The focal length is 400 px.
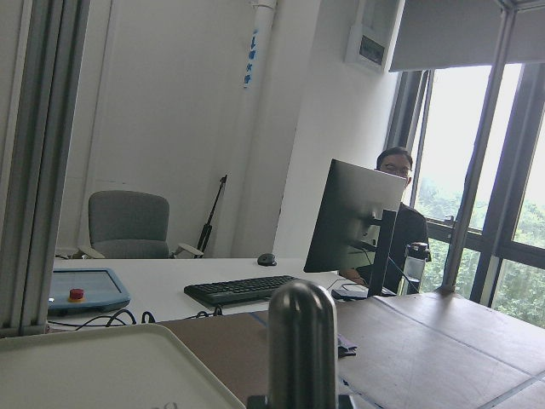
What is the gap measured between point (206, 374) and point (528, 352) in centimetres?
75.0

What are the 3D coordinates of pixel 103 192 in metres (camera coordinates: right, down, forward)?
(-0.836, -0.068, 1.956)

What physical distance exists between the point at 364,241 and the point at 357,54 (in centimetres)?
169.4

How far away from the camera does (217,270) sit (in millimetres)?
1410

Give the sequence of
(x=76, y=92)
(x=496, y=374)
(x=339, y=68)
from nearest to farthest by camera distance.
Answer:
(x=76, y=92), (x=496, y=374), (x=339, y=68)

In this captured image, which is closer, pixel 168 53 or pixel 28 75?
pixel 28 75

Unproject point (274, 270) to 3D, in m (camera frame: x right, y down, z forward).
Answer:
(0.007, 0.249, 1.548)

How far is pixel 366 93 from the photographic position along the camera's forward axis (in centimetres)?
279.4

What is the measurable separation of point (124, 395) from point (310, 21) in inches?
93.27

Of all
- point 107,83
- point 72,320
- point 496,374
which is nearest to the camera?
point 496,374

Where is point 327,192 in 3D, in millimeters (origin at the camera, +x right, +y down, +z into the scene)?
(144, -39, 1050)

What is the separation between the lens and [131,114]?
249.8cm

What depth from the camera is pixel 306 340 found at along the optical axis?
0.397 feet

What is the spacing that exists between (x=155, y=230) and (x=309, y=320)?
2189mm

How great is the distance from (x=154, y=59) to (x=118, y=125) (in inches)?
19.02

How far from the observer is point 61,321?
2.742 ft

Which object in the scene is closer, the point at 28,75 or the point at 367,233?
the point at 28,75

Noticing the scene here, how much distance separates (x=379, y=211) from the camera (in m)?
1.31

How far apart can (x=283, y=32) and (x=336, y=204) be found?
179.3 cm

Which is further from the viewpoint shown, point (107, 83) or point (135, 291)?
point (107, 83)

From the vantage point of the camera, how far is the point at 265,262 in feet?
5.28

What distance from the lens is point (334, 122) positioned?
263.6 centimetres

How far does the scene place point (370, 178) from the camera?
1223 mm
